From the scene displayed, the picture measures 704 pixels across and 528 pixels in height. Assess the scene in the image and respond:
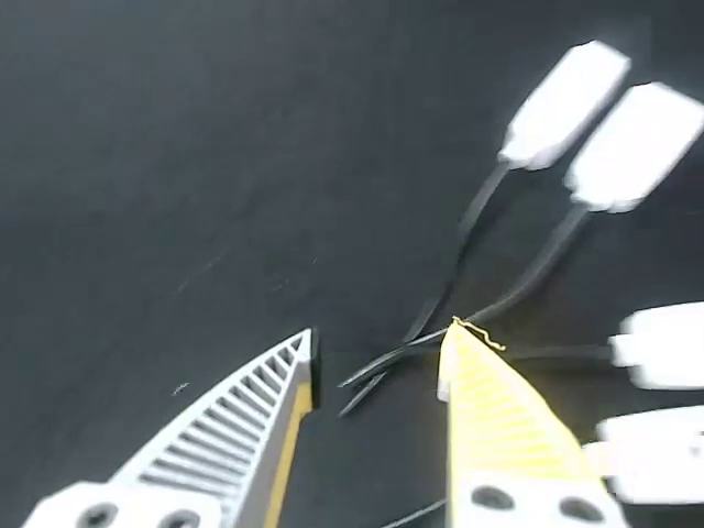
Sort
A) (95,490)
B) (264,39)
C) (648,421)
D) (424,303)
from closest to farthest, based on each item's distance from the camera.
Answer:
1. (95,490)
2. (648,421)
3. (424,303)
4. (264,39)

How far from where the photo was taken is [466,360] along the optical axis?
0.376ft

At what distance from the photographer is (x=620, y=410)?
0.194 meters

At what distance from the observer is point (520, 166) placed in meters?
0.228

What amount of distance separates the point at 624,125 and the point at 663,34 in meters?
0.074

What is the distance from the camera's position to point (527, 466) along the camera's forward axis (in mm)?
82

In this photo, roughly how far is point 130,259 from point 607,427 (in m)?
0.220

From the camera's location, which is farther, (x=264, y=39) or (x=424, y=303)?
(x=264, y=39)

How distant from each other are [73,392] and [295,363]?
17.1 cm

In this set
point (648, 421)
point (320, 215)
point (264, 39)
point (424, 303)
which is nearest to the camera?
point (648, 421)

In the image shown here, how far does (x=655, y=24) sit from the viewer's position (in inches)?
9.65

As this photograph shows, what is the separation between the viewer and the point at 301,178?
0.248 m

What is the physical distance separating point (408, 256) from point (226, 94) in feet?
0.446

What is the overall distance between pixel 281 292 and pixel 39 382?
0.122 m

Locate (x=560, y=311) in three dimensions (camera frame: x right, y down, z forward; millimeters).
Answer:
(91, 22, 208)

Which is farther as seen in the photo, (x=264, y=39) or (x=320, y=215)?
(x=264, y=39)

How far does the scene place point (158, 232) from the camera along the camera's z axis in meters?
0.251

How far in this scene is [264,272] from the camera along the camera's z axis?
23.5 cm

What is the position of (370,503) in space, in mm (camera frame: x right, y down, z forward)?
(12, 97, 198)

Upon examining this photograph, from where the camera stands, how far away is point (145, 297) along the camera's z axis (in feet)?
0.791

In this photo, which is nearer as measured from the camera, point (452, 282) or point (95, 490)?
point (95, 490)

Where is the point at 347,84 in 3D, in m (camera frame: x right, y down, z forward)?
(0.004, -0.091, 0.262)

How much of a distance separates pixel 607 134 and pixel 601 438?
0.122m
